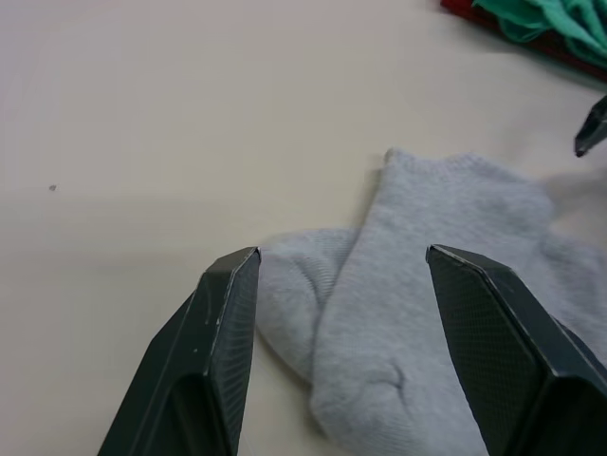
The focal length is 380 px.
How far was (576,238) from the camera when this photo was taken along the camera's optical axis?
8.09 inches

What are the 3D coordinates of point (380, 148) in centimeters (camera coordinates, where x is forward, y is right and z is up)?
(21.7, 4.5, 4.5)

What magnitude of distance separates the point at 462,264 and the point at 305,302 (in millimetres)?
78

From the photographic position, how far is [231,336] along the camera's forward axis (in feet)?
0.227

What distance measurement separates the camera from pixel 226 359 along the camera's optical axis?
0.214ft

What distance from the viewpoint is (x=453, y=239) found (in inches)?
7.35

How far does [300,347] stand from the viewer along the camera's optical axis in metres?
0.138

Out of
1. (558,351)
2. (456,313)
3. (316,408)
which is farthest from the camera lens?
(316,408)

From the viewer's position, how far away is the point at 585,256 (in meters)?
0.199

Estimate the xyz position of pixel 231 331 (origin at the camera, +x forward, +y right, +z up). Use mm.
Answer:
(69, -13, -19)

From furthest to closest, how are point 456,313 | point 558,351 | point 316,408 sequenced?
point 316,408
point 456,313
point 558,351

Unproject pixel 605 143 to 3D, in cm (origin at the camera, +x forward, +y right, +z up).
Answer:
(27.0, 22.2, 6.1)

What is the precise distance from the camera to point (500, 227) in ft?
0.649

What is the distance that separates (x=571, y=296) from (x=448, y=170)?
0.089 metres

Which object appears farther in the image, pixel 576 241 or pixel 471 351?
pixel 576 241

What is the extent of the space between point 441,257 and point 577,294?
138 mm

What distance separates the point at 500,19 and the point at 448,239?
0.282 meters

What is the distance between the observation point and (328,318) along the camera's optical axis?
0.146m

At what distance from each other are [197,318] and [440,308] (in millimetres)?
60

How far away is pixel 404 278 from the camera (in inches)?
6.52

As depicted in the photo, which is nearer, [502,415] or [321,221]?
[502,415]

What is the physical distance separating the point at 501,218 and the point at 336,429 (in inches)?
5.68

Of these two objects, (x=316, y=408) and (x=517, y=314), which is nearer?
(x=517, y=314)
